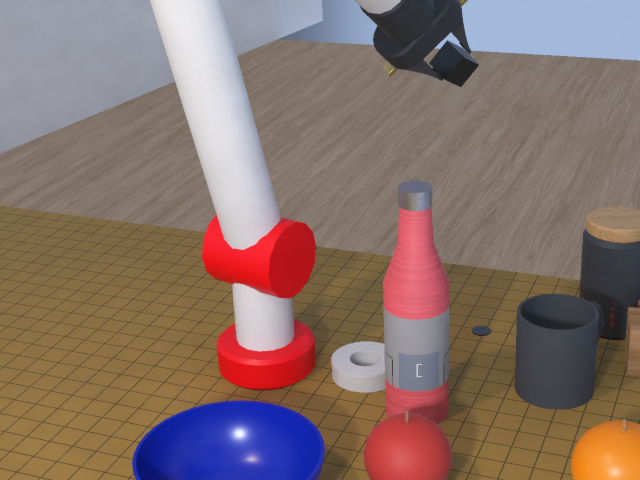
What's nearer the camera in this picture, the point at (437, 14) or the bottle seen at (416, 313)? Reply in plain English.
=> The bottle seen at (416, 313) is nearer the lens.
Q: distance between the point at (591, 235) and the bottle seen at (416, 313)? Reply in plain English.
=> I'd say 26.1 cm.
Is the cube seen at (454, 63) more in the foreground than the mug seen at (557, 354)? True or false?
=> false
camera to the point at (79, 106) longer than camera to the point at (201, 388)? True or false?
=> true
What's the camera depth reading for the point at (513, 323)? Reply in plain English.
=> The depth is 123.3 cm.
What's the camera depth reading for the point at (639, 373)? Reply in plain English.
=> 112.0 cm from the camera.
